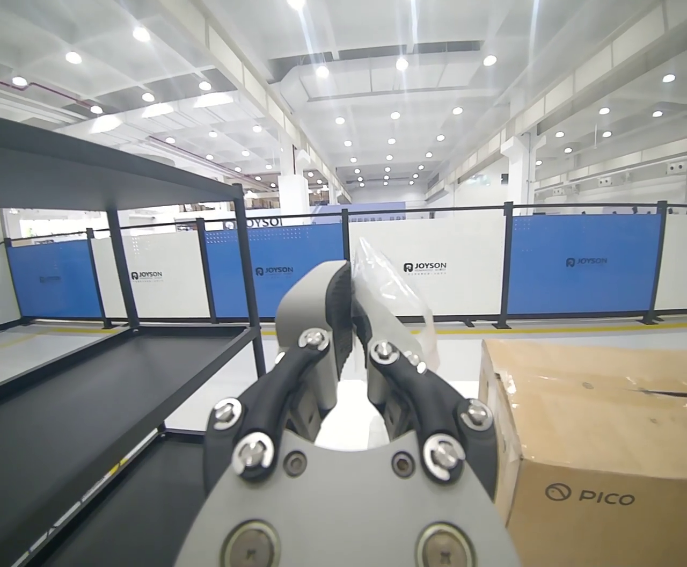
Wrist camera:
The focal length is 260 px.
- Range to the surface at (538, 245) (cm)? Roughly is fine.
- The depth is 226 centimetres.
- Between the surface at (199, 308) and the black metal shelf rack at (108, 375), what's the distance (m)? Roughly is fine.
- I'd say 2.52 metres.
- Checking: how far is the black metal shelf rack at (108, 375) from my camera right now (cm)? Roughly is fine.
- Depth: 45 centimetres.
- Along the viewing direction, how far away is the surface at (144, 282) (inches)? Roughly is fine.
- Looks like 106 inches.
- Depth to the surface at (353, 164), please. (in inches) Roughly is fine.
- 251 inches or so.
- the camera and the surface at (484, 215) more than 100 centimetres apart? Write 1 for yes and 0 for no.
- 1
